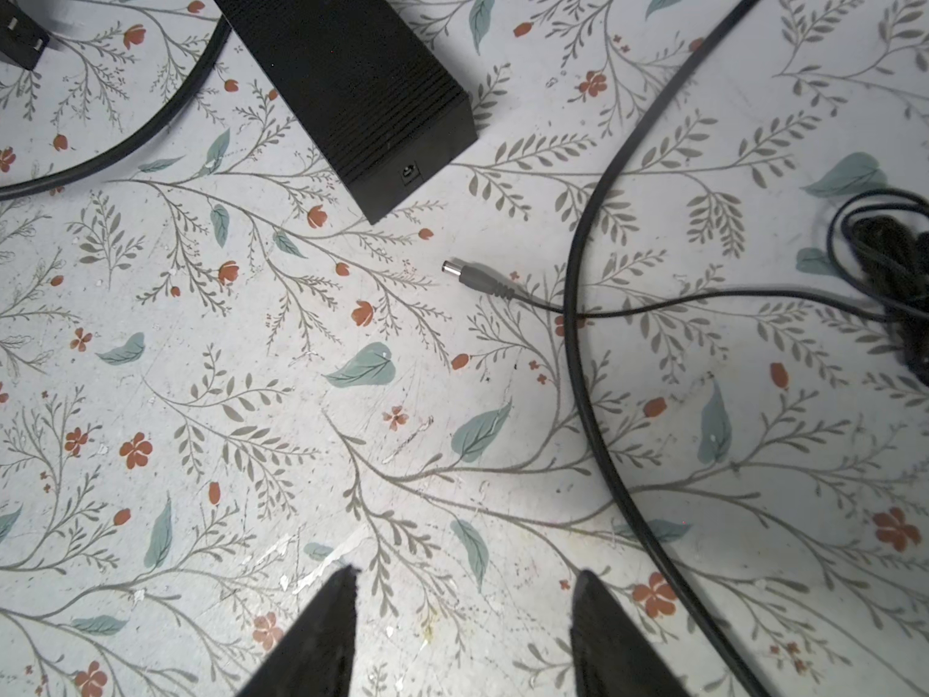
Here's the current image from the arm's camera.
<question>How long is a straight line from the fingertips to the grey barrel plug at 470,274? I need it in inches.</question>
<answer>4.9 inches away.</answer>
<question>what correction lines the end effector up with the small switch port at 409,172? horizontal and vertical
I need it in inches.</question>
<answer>0.9 inches to the left and 2.9 inches up, then it's aligned.</answer>
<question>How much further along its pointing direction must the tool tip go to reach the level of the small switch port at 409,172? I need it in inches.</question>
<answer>That'd be 5.8 inches.</answer>
